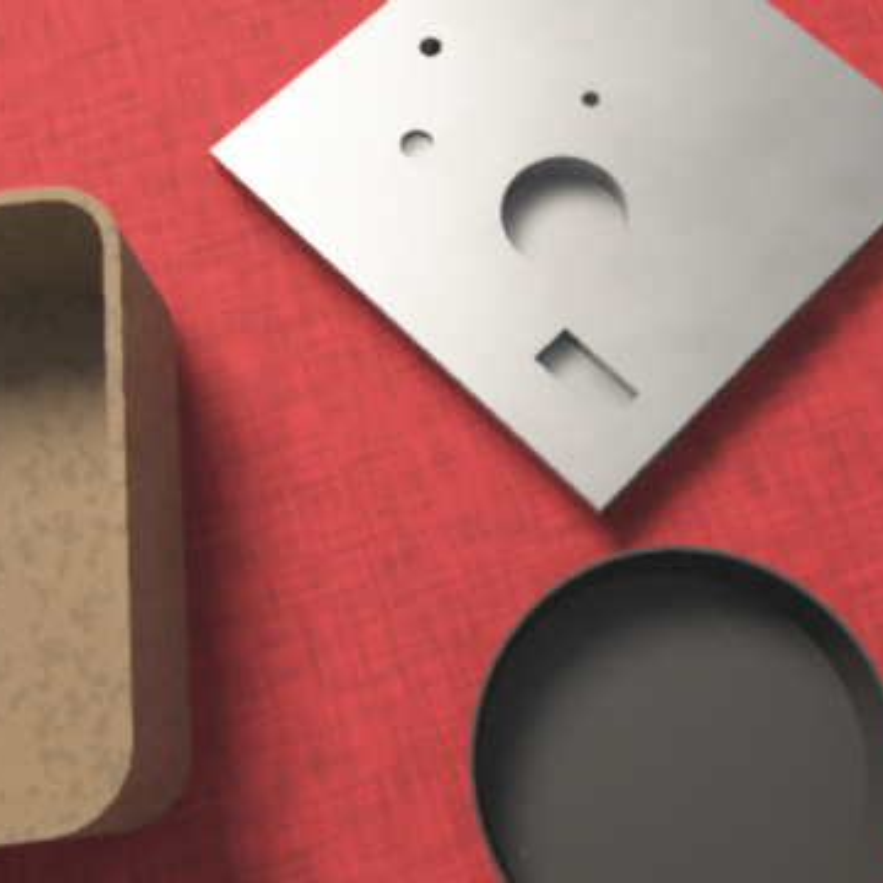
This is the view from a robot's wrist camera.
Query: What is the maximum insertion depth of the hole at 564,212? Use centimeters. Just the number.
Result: 0.9
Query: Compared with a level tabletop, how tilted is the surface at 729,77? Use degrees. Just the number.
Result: 0
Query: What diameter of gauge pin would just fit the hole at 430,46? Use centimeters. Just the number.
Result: 0.7
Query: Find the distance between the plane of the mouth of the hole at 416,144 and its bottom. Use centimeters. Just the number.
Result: 0.4
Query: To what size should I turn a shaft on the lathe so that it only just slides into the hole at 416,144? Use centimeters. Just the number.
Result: 1.0
